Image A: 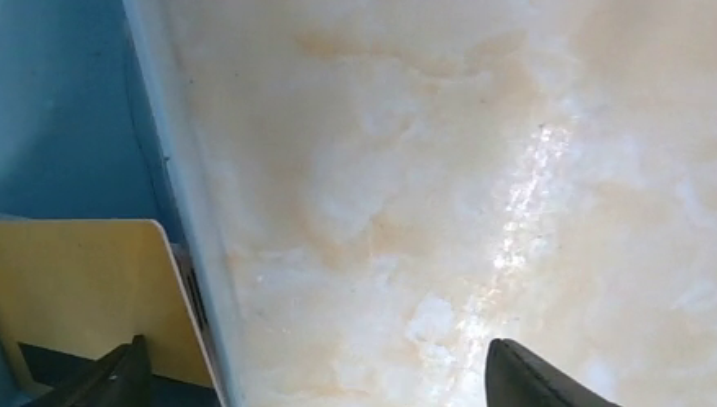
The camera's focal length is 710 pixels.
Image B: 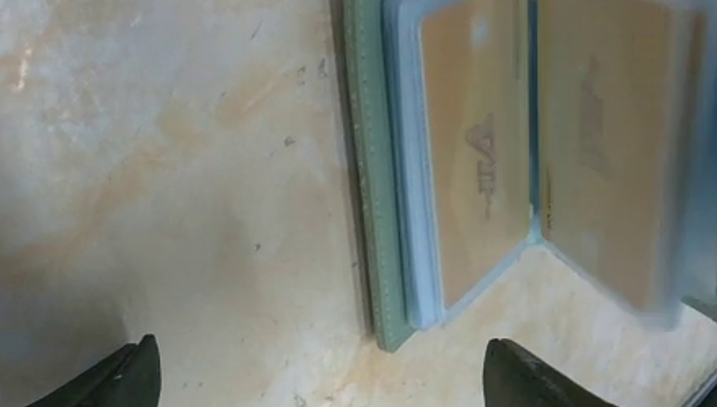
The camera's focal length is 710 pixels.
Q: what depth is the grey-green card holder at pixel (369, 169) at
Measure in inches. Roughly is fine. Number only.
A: 7
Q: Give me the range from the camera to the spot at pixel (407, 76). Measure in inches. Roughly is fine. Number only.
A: 7
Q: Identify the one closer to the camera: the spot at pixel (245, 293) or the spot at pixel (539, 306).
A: spot at pixel (245, 293)
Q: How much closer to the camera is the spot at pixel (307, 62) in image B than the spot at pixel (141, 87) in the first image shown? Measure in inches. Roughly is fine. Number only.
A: 1
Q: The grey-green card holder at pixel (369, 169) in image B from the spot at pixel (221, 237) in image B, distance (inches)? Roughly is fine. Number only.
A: 2
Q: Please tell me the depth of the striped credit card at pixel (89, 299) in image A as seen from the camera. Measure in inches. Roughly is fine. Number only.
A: 6
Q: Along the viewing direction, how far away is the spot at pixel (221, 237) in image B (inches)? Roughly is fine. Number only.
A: 6
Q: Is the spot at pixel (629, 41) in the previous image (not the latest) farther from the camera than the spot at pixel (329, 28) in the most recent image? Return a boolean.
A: True
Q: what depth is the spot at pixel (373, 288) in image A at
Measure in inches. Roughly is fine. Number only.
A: 9
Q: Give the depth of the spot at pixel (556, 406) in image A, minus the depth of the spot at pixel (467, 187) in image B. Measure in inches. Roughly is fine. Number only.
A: -4
